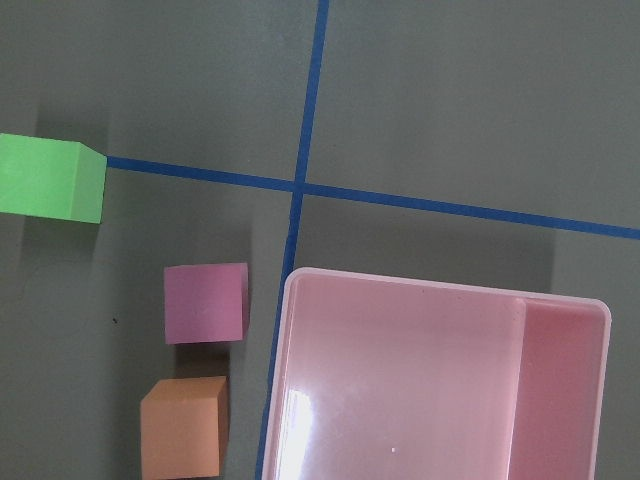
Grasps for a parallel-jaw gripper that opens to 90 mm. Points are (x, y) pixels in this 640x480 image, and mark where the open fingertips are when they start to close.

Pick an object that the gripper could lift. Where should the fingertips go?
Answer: [[190, 249], [226, 348]]

